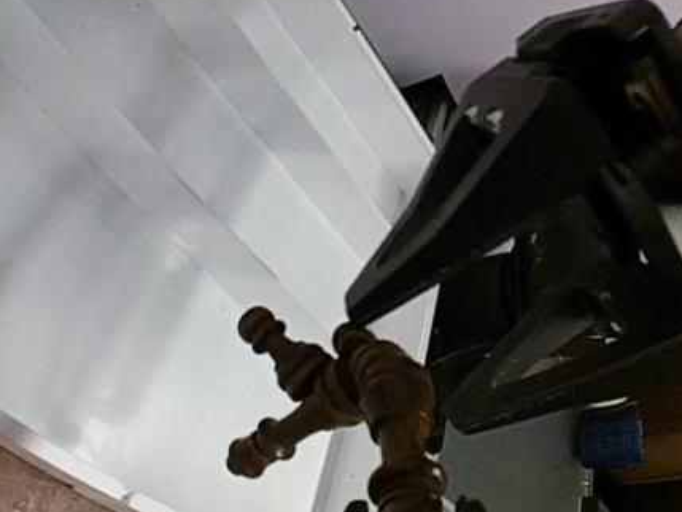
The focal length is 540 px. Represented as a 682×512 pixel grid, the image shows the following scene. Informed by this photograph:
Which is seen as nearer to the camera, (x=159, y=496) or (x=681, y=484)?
(x=159, y=496)

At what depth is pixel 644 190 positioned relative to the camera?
10.5 cm

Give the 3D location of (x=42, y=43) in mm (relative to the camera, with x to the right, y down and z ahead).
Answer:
(-101, -68, 151)

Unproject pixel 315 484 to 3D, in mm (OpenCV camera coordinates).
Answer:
(-15, 112, 249)

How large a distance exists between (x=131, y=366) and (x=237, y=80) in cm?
13.8

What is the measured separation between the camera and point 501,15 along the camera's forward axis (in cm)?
40.9

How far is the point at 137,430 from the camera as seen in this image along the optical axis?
7.18 inches

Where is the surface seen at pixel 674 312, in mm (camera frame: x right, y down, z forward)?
(88, 16, 122)

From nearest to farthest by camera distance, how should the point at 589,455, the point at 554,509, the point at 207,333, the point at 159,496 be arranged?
the point at 159,496
the point at 207,333
the point at 554,509
the point at 589,455

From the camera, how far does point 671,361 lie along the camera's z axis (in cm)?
12.0

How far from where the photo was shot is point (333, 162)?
26.5 cm

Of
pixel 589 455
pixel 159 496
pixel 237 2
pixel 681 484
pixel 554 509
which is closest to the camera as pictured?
pixel 159 496

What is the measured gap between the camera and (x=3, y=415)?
114mm

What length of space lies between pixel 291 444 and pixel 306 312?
0.101 m

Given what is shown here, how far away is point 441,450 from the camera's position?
1.126ft

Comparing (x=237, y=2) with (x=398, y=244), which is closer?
(x=398, y=244)

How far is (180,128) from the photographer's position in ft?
0.740

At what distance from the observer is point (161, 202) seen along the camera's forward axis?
0.197 meters

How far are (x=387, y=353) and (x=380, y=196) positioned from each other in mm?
239

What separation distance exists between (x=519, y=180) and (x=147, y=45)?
0.181 meters

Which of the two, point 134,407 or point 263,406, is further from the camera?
point 263,406

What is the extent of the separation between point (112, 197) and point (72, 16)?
0.252 ft

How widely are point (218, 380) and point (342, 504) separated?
89 mm
